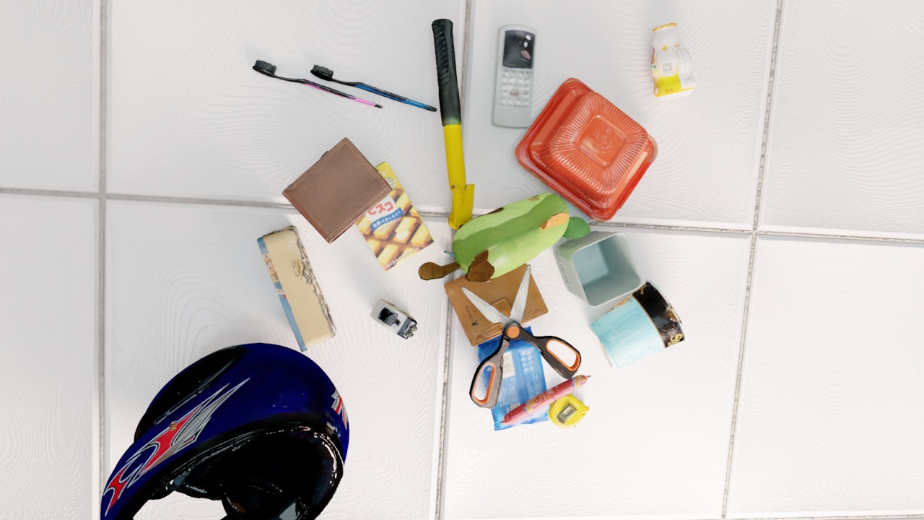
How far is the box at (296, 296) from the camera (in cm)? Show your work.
Edge pixels: (274, 231), (320, 342)
Real size parallel to the image plane: about 17.0 cm
Apparent size = sqrt((320 - 274)^2 + (342 - 231)^2) = 120 px
Focal length: about 660 px
Depth = focal length * real size / apparent size = 660 * 17.0 / 120 = 93.5 cm
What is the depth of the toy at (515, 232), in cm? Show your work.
Edge pixels: (421, 278), (569, 208)
Real size parallel to the image plane: about 22.8 cm
Apparent size = sqrt((569 - 421)^2 + (278 - 208)^2) = 164 px
Depth = focal length * real size / apparent size = 660 * 22.8 / 164 = 91.8 cm
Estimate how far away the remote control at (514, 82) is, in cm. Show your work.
Edge pixels: (517, 24), (511, 128)
Real size parallel to the image plane: about 15.5 cm
Apparent size = sqrt((517 - 511)^2 + (128 - 24)^2) = 104 px
Depth = focal length * real size / apparent size = 660 * 15.5 / 104 = 98.4 cm
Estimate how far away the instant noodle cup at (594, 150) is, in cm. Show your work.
Edge pixels: (539, 114), (636, 186)
Real size parallel to the image plane: about 17.9 cm
Apparent size = sqrt((636 - 539)^2 + (186 - 114)^2) = 121 px
Depth = focal length * real size / apparent size = 660 * 17.9 / 121 = 97.6 cm
